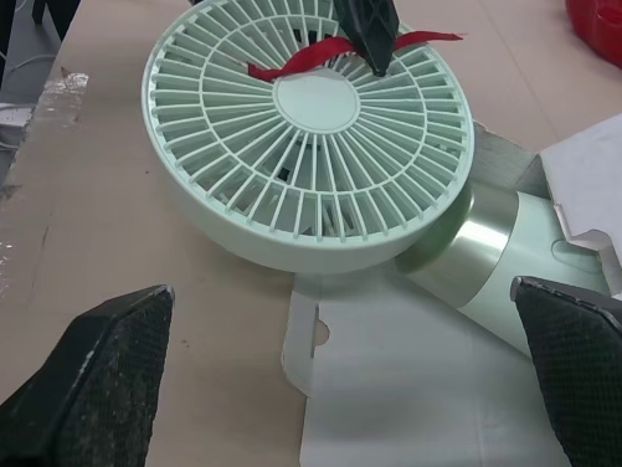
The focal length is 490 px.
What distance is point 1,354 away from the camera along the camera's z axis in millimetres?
203

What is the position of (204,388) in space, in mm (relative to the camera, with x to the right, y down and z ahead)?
(-47, 68, 210)

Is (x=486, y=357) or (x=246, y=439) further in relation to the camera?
(x=486, y=357)

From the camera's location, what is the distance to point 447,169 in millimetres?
194

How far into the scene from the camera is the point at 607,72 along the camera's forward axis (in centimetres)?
50.5

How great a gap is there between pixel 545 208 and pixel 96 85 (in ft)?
0.935

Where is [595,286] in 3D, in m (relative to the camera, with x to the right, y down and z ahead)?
(0.114, 0.021, 0.194)

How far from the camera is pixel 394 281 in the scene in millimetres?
270

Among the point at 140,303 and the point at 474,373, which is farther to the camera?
the point at 474,373

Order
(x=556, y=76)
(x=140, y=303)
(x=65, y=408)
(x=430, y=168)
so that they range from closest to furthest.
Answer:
(x=65, y=408)
(x=140, y=303)
(x=430, y=168)
(x=556, y=76)

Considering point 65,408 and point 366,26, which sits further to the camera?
point 366,26

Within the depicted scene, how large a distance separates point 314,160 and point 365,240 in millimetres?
38

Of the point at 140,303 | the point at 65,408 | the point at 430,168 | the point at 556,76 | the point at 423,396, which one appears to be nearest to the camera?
the point at 65,408

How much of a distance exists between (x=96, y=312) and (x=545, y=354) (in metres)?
0.079

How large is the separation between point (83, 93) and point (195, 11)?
146mm

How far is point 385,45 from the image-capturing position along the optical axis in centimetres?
21.4

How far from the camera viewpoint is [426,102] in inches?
8.28

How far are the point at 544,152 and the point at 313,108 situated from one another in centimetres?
11.3

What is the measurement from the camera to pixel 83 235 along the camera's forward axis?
0.818 feet

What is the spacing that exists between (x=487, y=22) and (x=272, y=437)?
1.574ft

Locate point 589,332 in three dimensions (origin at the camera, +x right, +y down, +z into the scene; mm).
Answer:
(43, 15, 75)

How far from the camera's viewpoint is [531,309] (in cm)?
9.5

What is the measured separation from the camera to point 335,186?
18.5 centimetres
